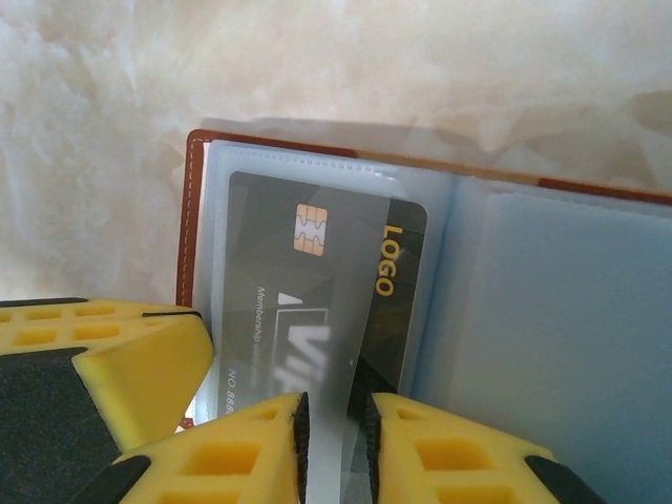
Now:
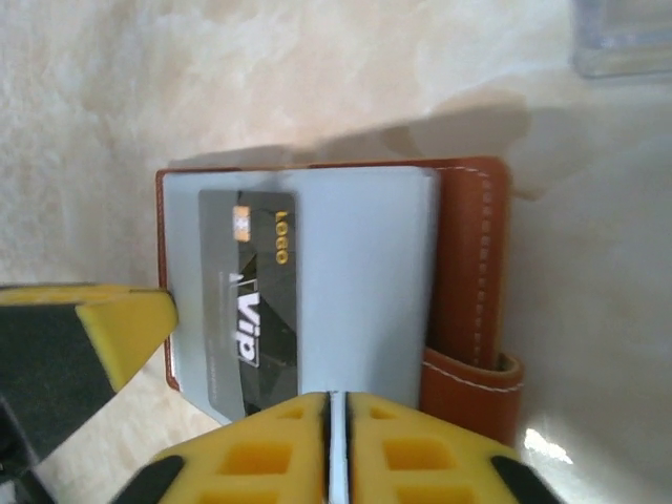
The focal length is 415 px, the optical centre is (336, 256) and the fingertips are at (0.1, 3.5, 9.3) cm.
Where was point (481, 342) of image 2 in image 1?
out of view
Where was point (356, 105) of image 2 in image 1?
[581, 50]
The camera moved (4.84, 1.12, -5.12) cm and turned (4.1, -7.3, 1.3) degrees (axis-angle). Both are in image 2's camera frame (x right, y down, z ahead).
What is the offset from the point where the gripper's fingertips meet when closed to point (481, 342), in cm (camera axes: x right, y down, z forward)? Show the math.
In image 1: out of view, so can't triangulate
Estimated depth ≈ 9.0 cm
Right of the camera = (x − centre x) × depth ÷ focal length = (481 − 336) × 9.0 ÷ 415 = 3.1 cm
Down from the camera = (y − centre y) × depth ÷ focal length = (342 − 256) × 9.0 ÷ 415 = 1.9 cm
From the fingertips = (right, down, depth) − fingertips = (3.1, 1.9, 9.0) − (0.1, 3.5, 9.3) = (3.0, -1.6, -0.3) cm
If I closed now, would that point be between the fingertips? maybe
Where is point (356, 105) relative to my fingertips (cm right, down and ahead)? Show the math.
In image 1: (581, 50)
Lens distortion: small
Corrected for the turn = (581, 50) rotated by (-4.1, 7.3, -1.3) degrees = (643, 63)
Parallax in x = 643 − 356 = 287 px
Pixels from centre = 643 − 336 = 307 px
Depth = (focal length × move right − pixels from centre × move ahead) ÷ parallax = (415 × 4.84 − 307 × (-5.12)) ÷ 287 = (2008.6 − (-1571.84)) ÷ 287 = 3580.44 ÷ 287 = 12.5 cm
Right of the camera = (x − centre x) × depth ÷ focal length = (356 − 336) × 12.5 ÷ 415 = 0.6 cm
Down from the camera = (y − centre y) × depth ÷ focal length = (105 − 256) × 12.5 ÷ 415 = -4.5 cm
From the fingertips = (right, down, depth) − fingertips = (0.6, -4.5, 12.5) − (0.1, 3.5, 9.3) = (0.5, -8.0, 3.2) cm
If I closed now, would that point be between the fingertips? no
